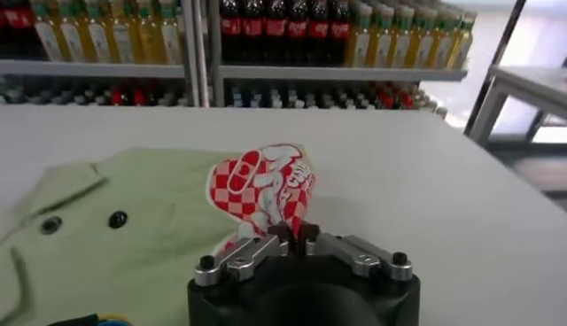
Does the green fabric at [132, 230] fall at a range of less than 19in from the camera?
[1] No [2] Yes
[2] Yes
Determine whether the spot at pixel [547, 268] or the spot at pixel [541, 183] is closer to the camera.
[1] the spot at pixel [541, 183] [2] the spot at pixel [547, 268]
[2] the spot at pixel [547, 268]
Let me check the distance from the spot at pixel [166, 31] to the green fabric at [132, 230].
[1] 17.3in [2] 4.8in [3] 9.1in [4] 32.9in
[4] 32.9in
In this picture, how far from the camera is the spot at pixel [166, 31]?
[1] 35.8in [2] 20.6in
[1] 35.8in
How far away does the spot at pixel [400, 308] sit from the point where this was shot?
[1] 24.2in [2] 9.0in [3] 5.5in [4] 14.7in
[3] 5.5in
